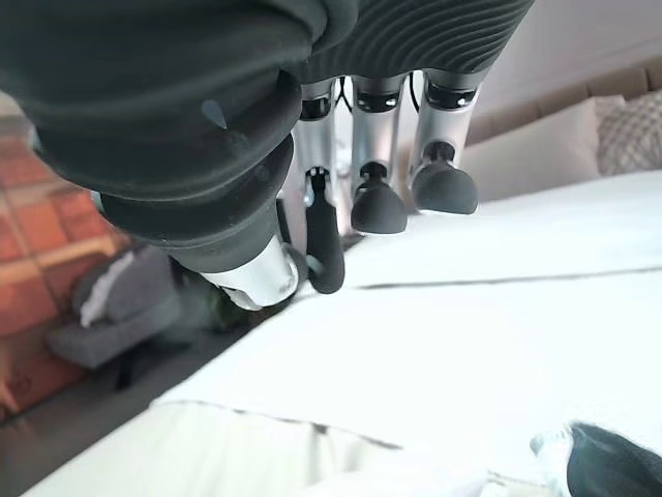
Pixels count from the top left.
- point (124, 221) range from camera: 0.073 metres
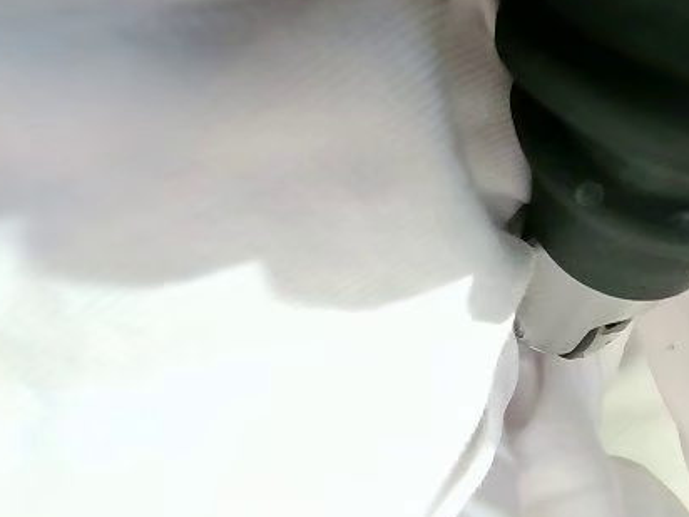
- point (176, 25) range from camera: 0.065 metres
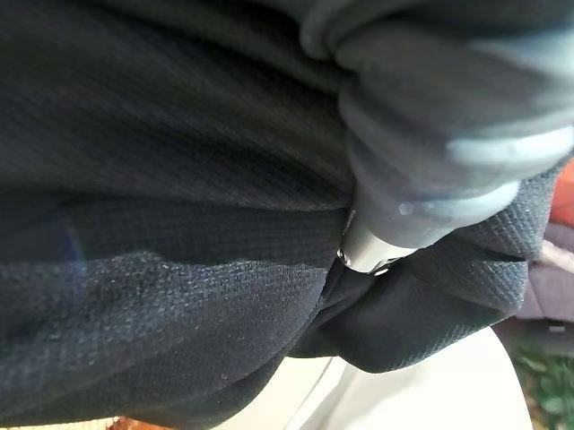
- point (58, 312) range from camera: 0.055 metres
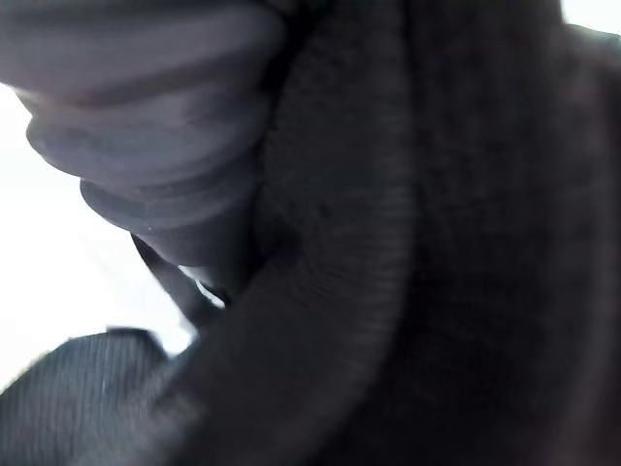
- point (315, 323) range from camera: 0.059 metres
